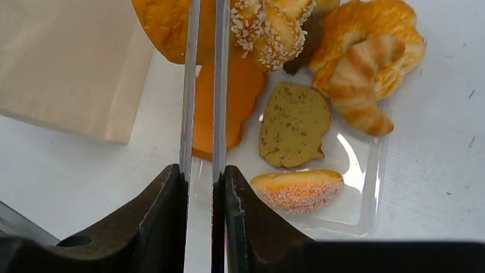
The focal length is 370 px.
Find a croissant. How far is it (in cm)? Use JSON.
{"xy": [353, 79], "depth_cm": 41.4}
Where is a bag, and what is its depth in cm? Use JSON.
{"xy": [32, 36], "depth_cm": 35.4}
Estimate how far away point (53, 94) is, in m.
0.41
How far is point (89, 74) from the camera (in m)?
0.45
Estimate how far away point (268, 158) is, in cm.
48.8
